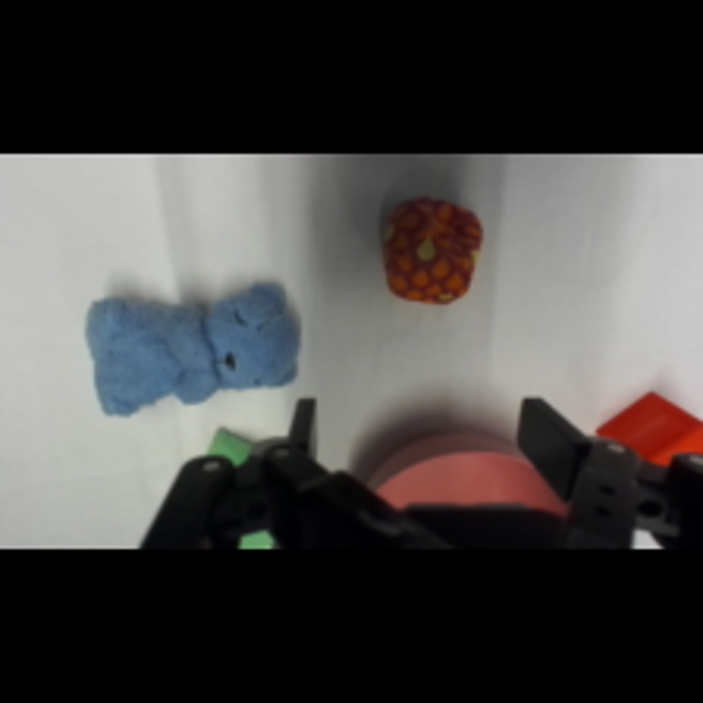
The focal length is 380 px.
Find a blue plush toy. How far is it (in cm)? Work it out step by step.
Location: (142, 353)
Edge pixels: (95, 361), (296, 328)
Span in pixels = sqrt((296 - 95)^2 + (361 - 328)^2) = 204 px
Physical span: about 13.8 cm
Distance = focal length * physical span / span in pixels = 380 * 13.8 / 204 = 25.7 cm
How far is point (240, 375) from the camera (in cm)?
25.9
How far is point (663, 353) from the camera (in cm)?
30.6
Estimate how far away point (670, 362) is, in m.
0.31
